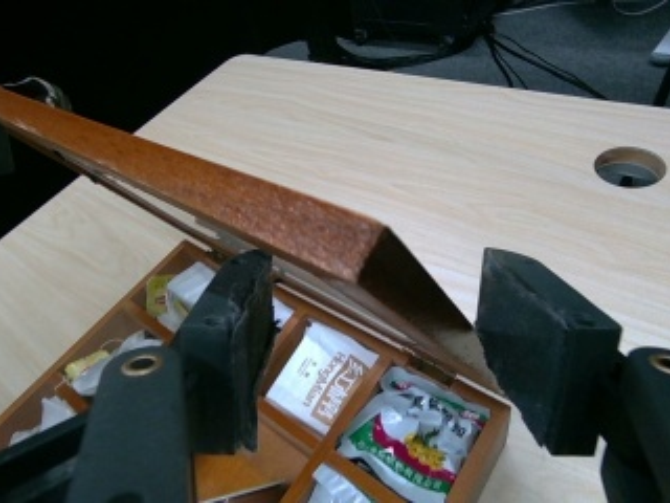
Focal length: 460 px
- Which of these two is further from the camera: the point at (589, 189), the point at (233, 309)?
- the point at (589, 189)
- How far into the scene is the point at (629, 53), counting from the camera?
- 56.1 in
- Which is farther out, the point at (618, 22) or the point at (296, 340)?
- the point at (618, 22)
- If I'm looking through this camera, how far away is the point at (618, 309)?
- 11.3 in
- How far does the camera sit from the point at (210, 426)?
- 2.8 in
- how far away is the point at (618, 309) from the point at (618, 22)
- 67.0 in
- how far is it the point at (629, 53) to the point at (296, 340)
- 64.6 in
